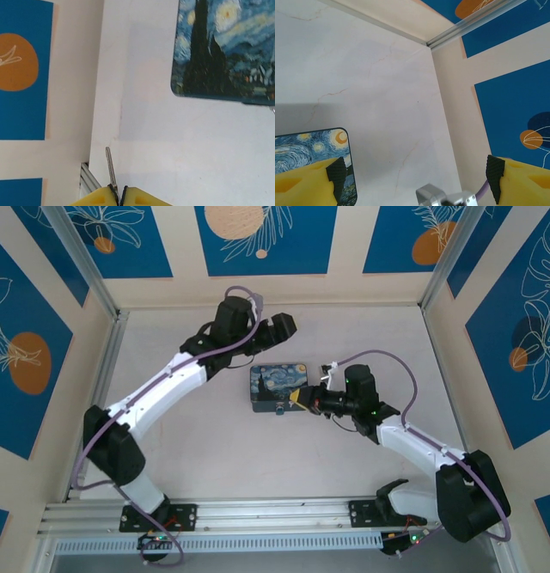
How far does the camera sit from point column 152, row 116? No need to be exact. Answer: 0.40 metres.
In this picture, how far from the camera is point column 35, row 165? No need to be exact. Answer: 0.70 metres.
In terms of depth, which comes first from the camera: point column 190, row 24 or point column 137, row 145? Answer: Point column 190, row 24.
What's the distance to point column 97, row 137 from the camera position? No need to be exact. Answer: 0.65 metres.
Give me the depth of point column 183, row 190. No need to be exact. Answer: 0.32 metres.
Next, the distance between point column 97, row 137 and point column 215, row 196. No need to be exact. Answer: 0.44 metres.
